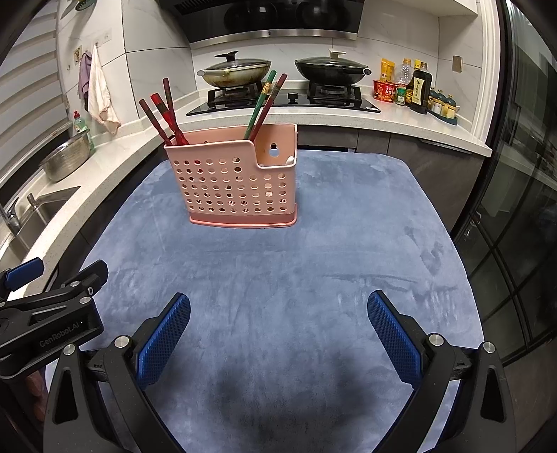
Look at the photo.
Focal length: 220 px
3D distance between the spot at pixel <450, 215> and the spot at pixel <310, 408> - 1104 mm
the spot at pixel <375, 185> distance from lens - 421 mm
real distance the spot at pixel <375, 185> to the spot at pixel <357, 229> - 144 mm
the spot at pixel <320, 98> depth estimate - 788 mm
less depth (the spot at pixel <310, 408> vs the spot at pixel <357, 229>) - the spot at pixel <310, 408>
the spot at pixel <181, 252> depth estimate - 321 mm
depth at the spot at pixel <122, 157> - 515 mm
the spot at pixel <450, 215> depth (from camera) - 852 mm
